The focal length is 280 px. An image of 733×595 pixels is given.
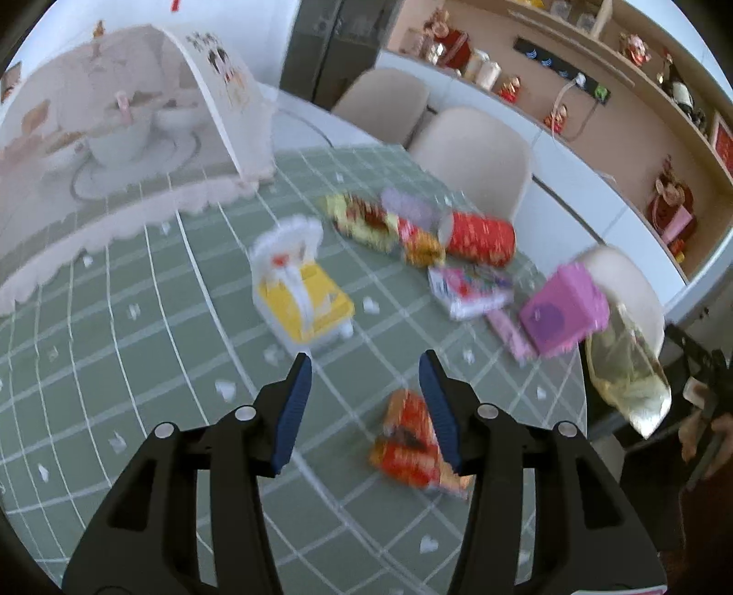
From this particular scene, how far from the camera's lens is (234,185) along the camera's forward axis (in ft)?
0.972

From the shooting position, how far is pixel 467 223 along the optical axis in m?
0.305

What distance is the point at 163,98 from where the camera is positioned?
32.5 centimetres

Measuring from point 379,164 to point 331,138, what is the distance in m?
0.117

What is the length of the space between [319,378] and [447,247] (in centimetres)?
21.4

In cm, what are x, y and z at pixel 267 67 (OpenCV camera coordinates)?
(-65.3, -153.2, 137.2)

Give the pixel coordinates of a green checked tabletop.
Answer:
[138, 321]

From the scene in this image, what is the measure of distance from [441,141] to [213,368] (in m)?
0.895

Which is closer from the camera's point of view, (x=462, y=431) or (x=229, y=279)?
(x=462, y=431)

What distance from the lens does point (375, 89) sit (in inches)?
35.64

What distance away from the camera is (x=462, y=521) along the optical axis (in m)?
0.154

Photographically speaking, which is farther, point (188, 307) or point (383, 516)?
point (188, 307)

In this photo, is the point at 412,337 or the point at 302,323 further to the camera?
the point at 412,337

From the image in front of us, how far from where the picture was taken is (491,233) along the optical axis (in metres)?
0.303

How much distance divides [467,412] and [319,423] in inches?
5.18

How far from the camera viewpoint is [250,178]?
30.9 cm

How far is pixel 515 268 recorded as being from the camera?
37.3 centimetres

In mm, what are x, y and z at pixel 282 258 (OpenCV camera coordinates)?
(-58, -25, 197)
